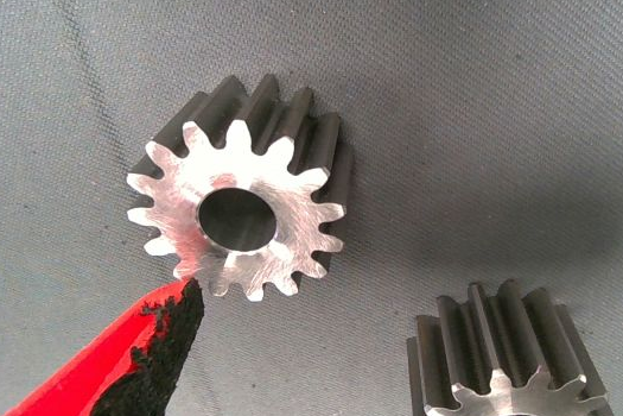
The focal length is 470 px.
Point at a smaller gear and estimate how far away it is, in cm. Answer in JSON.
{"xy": [510, 392], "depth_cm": 10.0}
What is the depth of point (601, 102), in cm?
10.1
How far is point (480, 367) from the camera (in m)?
0.105
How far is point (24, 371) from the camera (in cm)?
14.2
